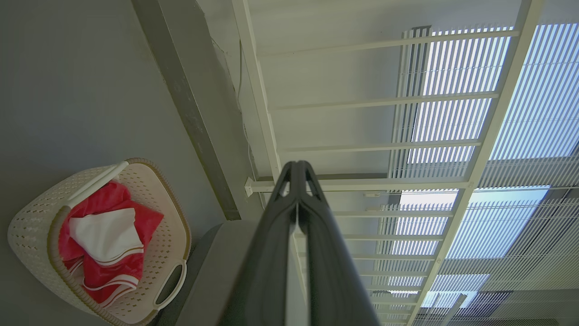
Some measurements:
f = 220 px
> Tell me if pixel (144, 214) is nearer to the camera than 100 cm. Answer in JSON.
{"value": true}
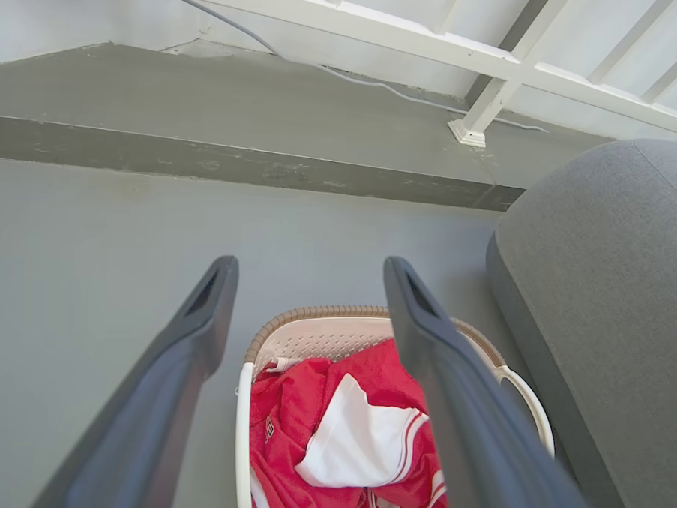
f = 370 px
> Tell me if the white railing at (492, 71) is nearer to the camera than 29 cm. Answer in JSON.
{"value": false}
